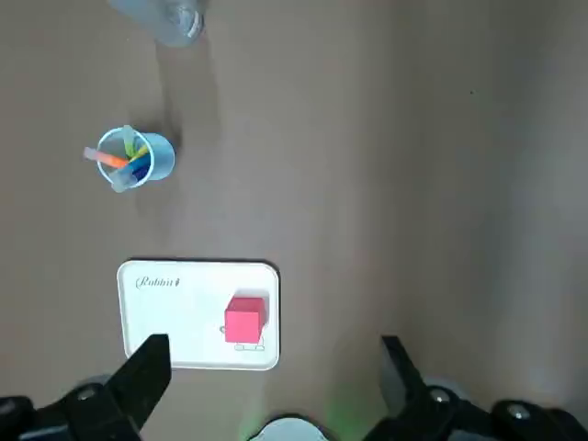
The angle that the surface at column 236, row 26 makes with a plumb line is 90 degrees.
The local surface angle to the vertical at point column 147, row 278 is 90 degrees.
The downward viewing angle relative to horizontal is 79 degrees.
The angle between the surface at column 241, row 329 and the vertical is 89 degrees.
